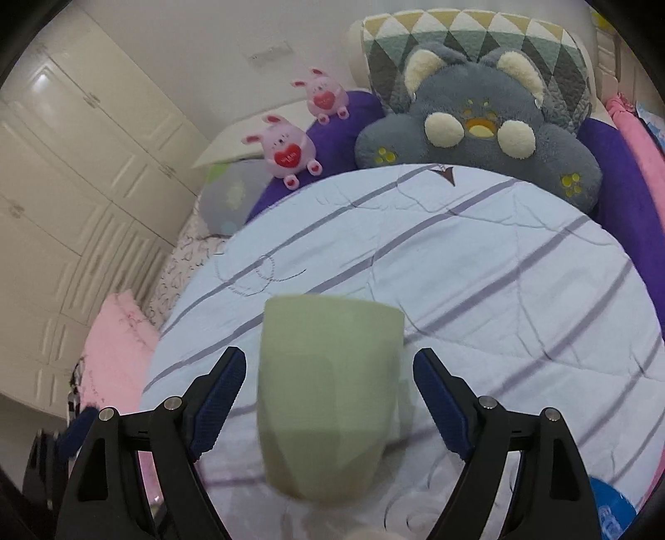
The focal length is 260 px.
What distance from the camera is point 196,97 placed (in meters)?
1.14

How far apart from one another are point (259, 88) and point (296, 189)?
3.238ft

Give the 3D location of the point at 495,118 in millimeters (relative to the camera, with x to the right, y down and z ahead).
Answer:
(373, -370, 387)

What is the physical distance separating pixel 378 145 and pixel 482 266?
51.1 centimetres

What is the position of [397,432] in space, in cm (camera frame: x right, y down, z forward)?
(4.2, 9.1, 13.5)

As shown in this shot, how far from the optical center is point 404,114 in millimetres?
539

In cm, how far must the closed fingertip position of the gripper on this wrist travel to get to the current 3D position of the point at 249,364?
10.2

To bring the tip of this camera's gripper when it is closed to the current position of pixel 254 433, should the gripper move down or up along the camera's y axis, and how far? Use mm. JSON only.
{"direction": "down", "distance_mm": 80}

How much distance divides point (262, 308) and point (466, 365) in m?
0.17

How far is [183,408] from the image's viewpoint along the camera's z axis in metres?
0.07

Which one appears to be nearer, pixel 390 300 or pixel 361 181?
pixel 390 300

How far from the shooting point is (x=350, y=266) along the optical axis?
7.83 inches

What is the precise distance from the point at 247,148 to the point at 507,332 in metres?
1.16

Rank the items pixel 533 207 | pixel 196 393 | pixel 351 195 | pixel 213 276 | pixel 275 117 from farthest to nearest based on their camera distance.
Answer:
pixel 275 117
pixel 213 276
pixel 351 195
pixel 533 207
pixel 196 393

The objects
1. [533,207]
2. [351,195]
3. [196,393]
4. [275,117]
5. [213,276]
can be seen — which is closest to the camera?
[196,393]

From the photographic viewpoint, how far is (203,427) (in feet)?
0.23

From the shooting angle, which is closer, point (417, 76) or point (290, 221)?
point (290, 221)

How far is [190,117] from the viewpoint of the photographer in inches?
53.03

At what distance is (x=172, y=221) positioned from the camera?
154.1cm

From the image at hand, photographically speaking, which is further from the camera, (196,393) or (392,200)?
(392,200)

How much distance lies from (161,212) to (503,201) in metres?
1.88

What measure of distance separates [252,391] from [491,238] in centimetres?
21.9

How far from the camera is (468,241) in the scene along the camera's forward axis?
0.17m

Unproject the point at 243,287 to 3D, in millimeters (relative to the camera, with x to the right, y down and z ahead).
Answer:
(-82, 3, 240)

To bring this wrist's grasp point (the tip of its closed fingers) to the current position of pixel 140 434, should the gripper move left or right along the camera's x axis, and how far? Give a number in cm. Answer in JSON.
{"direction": "left", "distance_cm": 6.2}

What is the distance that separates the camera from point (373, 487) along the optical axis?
123 mm

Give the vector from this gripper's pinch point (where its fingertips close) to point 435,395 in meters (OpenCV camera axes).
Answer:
(0.041, 0.007, -0.041)
